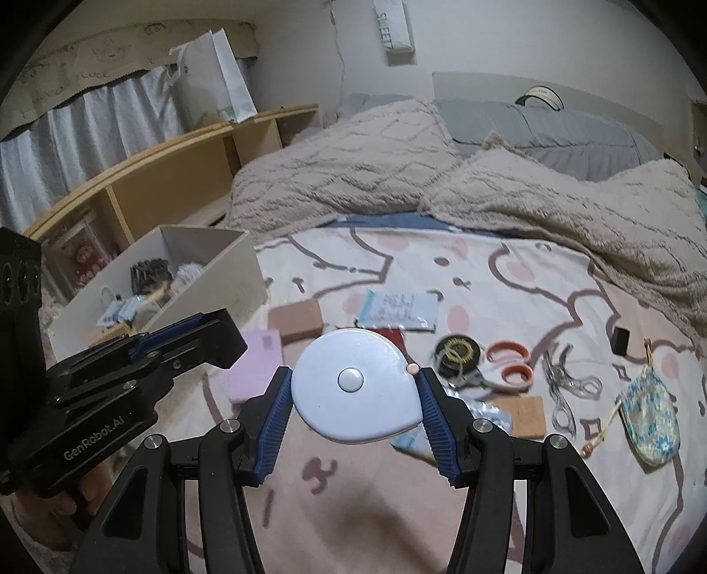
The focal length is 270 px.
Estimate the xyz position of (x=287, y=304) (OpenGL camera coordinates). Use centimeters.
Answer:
(-9.7, -0.1, -38.1)

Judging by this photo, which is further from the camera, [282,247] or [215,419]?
[282,247]

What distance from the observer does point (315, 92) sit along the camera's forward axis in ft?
3.34

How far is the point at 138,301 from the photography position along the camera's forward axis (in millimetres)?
319

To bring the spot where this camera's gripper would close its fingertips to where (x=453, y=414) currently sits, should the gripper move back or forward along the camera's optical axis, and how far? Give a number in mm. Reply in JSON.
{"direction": "back", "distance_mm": 47}

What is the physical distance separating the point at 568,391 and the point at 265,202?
2.049 ft

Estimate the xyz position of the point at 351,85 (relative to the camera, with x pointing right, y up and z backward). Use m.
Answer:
(-0.017, 0.991, -0.947)

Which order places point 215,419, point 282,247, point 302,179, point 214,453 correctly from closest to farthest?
point 214,453 → point 215,419 → point 282,247 → point 302,179

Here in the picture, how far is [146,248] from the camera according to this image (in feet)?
1.31

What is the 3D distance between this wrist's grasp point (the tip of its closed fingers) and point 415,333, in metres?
0.20

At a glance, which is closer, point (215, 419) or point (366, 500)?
point (366, 500)

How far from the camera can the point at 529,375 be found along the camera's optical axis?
0.23m

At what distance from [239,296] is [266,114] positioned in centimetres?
85.3

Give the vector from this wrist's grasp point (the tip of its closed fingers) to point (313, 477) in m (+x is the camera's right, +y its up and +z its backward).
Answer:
(-0.037, -0.113, -0.071)

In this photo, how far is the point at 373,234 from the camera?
19.65 inches

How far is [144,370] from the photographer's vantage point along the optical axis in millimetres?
88

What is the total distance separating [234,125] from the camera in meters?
0.70

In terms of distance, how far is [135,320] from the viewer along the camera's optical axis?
0.30 m

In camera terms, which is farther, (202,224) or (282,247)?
(202,224)

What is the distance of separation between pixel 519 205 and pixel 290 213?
18.40 inches

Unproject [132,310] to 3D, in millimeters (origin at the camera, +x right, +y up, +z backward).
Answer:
(-327, -9, -303)

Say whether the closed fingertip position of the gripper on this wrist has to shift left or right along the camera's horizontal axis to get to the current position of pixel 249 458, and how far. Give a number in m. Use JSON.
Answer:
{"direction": "left", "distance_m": 0.032}

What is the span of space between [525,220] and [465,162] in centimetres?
32.2

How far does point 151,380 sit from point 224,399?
208 mm

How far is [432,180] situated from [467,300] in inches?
15.75

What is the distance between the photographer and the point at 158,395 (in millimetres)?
89

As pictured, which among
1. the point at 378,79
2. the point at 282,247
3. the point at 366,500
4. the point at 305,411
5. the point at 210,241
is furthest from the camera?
the point at 378,79
